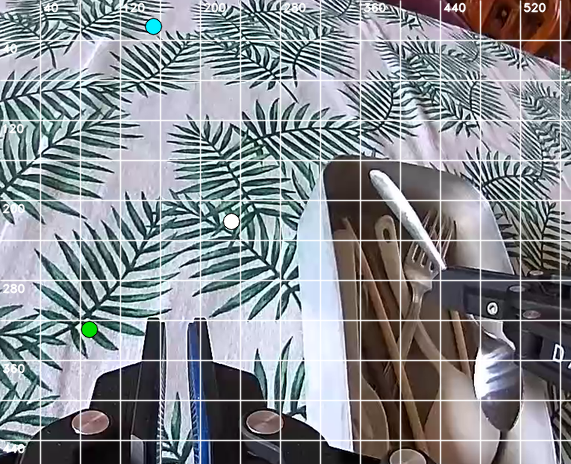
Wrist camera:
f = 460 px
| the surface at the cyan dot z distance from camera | 16 inches. |
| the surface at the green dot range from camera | 8 inches. |
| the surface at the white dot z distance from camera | 11 inches. |
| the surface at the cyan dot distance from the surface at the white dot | 9 inches. |
